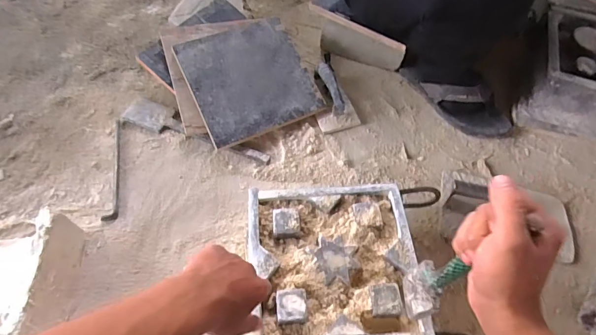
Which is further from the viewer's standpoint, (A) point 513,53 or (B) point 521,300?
(A) point 513,53

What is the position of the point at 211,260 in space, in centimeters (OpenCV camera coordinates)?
(-8.6, 9.2, 39.2)

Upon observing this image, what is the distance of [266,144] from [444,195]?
0.359m

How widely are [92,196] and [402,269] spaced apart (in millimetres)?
576

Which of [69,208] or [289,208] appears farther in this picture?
[69,208]

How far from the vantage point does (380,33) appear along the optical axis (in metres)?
0.808

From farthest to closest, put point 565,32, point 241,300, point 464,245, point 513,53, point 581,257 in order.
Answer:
point 513,53 > point 565,32 > point 581,257 > point 241,300 > point 464,245

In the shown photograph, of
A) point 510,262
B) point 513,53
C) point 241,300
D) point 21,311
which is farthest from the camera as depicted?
point 513,53

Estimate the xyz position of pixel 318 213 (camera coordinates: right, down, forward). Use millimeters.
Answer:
(31, 68, 590)

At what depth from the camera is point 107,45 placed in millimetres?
973

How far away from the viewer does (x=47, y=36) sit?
100.2cm

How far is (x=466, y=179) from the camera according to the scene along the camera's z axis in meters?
0.755

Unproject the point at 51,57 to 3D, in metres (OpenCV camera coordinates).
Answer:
(-0.590, -0.264, 0.950)

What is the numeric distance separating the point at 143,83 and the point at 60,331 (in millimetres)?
764

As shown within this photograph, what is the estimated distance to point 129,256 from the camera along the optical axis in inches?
26.62

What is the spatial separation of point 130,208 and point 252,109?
30.2 cm

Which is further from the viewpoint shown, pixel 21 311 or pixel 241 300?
pixel 21 311

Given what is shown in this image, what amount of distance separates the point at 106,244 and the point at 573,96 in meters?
0.934

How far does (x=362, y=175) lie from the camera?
2.533ft

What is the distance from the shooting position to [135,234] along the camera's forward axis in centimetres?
70.0

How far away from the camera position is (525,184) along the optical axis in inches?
30.20

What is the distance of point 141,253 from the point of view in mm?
681

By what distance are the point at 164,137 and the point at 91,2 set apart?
56.5 centimetres
